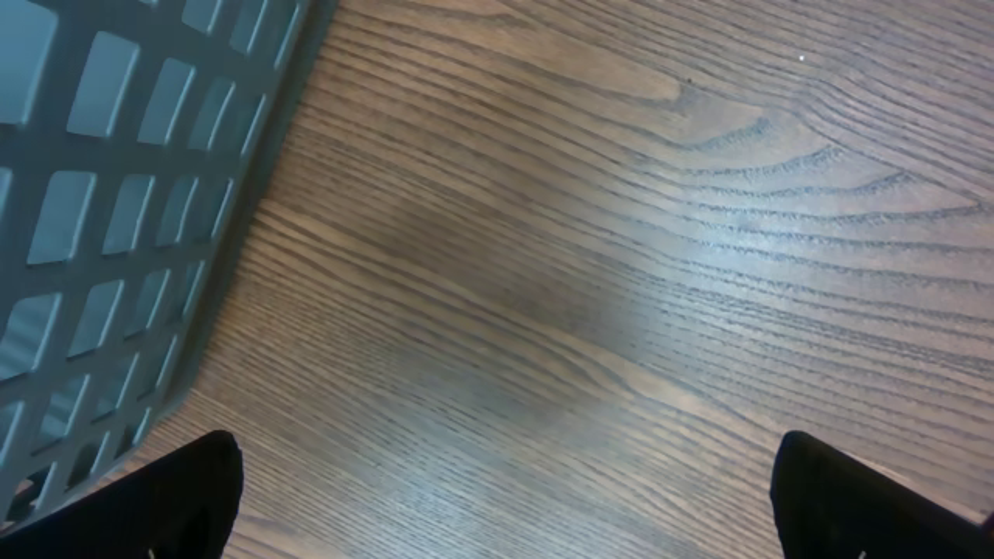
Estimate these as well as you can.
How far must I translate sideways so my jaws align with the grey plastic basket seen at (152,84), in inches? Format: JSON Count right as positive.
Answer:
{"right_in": -3.9}
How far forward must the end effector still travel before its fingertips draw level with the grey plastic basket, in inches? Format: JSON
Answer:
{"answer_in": 3.3}
